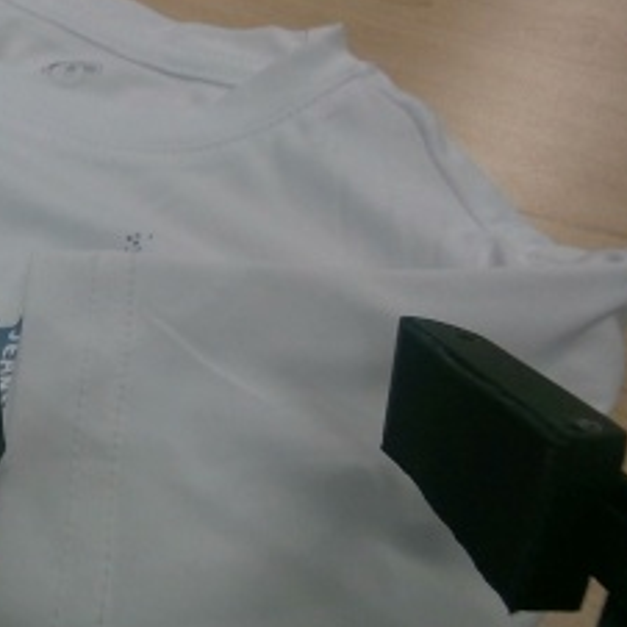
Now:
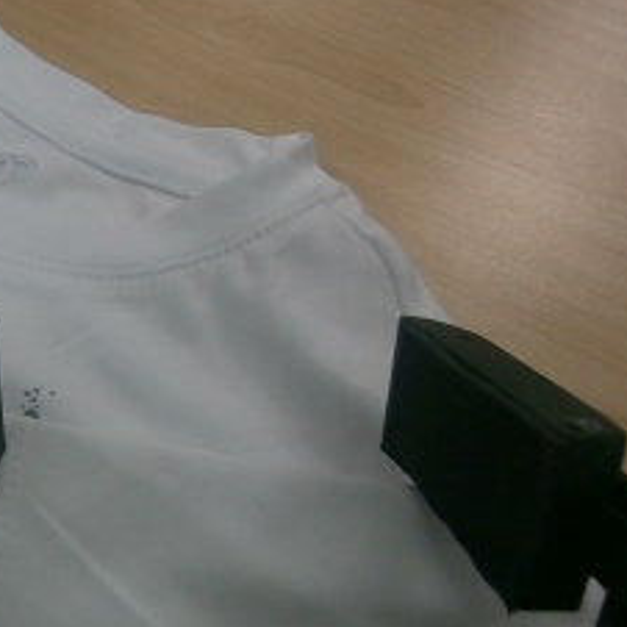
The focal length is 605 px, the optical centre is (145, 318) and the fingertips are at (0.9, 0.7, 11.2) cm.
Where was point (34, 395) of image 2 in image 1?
[136, 239]
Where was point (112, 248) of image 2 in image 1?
[179, 129]
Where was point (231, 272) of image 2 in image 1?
[286, 136]
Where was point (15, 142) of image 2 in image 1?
[78, 53]
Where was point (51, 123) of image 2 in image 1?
[108, 35]
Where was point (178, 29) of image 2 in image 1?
out of view
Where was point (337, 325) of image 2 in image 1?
[382, 171]
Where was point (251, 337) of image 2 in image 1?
[310, 185]
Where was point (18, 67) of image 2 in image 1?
out of view
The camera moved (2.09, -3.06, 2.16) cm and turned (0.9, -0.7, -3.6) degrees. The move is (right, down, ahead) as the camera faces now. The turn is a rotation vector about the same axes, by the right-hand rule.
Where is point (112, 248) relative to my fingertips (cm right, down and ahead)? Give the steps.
Match in image 1: (179, 129)
Lens distortion: small
With the camera's turn undone = (179, 129) rotated by (-0.9, 0.7, 3.6) degrees = (198, 142)
Parallax in y = 142 - 248 = -106 px
Pixels from centre = 142 - 318 = -176 px
Depth = (focal length · move down - pixels from centre · move ahead) / parallax = (605 · (-3.06) - (-176) · 2.16) / (-106) = (-1851.3 - (-380.16)) / (-106) = -1471.14 / (-106) = 13.9 cm
Right of the camera = (x - centre x) · depth / focal length = (112 - 145) · 13.9 / 605 = -0.8 cm
Down from the camera = (y - centre y) · depth / focal length = (248 - 318) · 13.9 / 605 = -1.6 cm
Offset = (right, down, depth) - fingertips = (-0.8, -1.6, 13.9) - (0.9, 0.7, 11.2) = (-1.7, -2.3, 2.7) cm
Would closing now pinch that exact spot? no
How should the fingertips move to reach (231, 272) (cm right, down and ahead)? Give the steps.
Match in image 1: (286, 136)
Lens distortion: small
With the camera's turn undone = (286, 136) rotated by (-0.9, 0.7, 3.6) degrees = (304, 155)
Parallax in y = 155 - 272 = -117 px
Pixels from centre = 155 - 318 = -163 px
Depth = (focal length · move down - pixels from centre · move ahead) / parallax = (605 · (-3.06) - (-163) · 2.16) / (-117) = (-1851.3 - (-352.08)) / (-117) = -1499.22 / (-117) = 12.8 cm
Right of the camera = (x - centre x) · depth / focal length = (231 - 145) · 12.8 / 605 = 1.8 cm
Down from the camera = (y - centre y) · depth / focal length = (272 - 318) · 12.8 / 605 = -1.0 cm
Offset = (right, down, depth) - fingertips = (1.8, -1.0, 12.8) - (0.9, 0.7, 11.2) = (0.9, -1.7, 1.6) cm
Would closing now pinch that exact spot? no
